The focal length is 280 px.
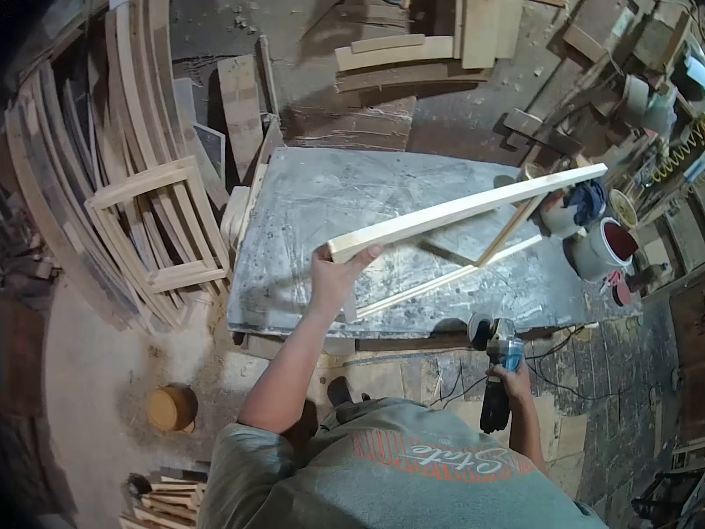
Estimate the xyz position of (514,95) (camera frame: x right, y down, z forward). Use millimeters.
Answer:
(612, -670, 782)

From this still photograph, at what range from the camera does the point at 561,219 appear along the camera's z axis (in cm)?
70.9

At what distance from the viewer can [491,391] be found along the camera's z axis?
0.462 m

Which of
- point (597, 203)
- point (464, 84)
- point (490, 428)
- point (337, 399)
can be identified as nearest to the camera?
point (490, 428)

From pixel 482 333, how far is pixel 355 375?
2.822ft

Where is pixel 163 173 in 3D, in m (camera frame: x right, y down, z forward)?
(-0.529, -0.250, 0.599)

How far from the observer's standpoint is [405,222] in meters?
0.349

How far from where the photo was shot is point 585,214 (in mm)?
605

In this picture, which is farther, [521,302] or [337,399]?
[337,399]

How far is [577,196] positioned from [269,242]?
947mm

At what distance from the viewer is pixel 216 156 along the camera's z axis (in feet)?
2.876

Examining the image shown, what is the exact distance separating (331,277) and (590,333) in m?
1.864

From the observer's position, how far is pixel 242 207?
823 mm

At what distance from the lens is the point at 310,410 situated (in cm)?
121.0

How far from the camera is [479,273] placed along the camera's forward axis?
727 millimetres

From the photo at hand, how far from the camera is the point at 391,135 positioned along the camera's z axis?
1.055 metres

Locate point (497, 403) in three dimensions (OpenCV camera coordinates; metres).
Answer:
(0.285, 0.281, 0.445)

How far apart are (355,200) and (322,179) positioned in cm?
13.3

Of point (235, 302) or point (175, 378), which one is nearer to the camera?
point (235, 302)

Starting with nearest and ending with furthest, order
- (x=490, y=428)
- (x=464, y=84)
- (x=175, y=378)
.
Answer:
(x=490, y=428), (x=464, y=84), (x=175, y=378)

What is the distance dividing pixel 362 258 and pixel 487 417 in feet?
1.380

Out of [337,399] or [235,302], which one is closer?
[235,302]

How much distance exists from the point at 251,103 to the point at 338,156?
40.1 centimetres
